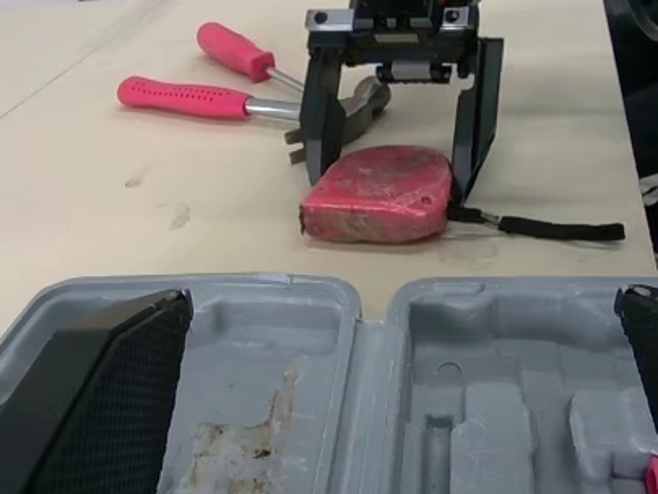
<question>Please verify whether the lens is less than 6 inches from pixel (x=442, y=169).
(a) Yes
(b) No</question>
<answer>b</answer>
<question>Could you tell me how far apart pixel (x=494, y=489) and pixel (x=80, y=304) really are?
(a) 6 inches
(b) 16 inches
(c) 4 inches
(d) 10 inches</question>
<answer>a</answer>
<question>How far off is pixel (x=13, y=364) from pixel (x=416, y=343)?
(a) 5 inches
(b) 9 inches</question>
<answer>a</answer>
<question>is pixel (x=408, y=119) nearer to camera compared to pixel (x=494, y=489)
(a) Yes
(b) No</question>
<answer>b</answer>
